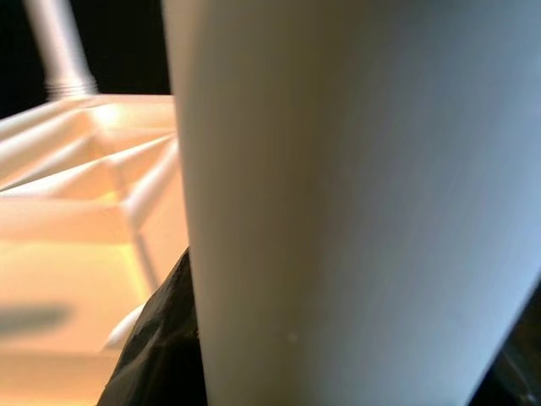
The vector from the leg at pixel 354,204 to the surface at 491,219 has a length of 2.0 cm.
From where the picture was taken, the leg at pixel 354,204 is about 4.9 cm away.
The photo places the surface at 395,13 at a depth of 4.0 cm.
